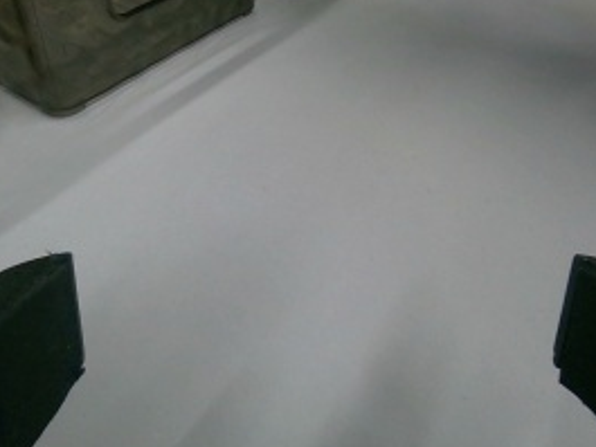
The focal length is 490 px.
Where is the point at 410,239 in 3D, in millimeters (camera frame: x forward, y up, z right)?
(190, -6, 43)

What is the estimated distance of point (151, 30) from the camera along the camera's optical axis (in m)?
0.22

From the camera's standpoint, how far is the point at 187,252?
0.555ft

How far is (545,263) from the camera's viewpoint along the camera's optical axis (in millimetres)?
192

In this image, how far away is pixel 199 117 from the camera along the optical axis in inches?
8.69

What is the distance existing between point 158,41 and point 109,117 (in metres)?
0.05

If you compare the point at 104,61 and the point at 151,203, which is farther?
the point at 104,61

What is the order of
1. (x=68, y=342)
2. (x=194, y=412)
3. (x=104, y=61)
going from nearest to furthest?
(x=68, y=342) < (x=194, y=412) < (x=104, y=61)

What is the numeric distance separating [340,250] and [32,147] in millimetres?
130

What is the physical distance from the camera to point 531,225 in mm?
206

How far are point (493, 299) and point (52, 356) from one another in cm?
14.8

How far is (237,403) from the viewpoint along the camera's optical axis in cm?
13.6

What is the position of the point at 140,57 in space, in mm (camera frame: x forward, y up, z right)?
(226, 77, -73)

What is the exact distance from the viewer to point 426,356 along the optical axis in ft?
0.51

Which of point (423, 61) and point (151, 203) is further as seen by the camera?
point (423, 61)

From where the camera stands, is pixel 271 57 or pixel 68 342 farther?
pixel 271 57

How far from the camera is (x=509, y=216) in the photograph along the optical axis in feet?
0.68

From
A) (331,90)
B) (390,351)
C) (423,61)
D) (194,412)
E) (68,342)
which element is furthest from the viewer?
(423,61)

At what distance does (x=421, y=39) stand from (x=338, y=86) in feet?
0.28

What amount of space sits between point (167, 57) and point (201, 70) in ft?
0.06

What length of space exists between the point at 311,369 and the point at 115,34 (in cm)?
16.1

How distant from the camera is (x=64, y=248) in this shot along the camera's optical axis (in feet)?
0.53

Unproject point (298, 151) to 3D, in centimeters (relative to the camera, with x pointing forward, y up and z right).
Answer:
(21.5, 3.1, 0.0)
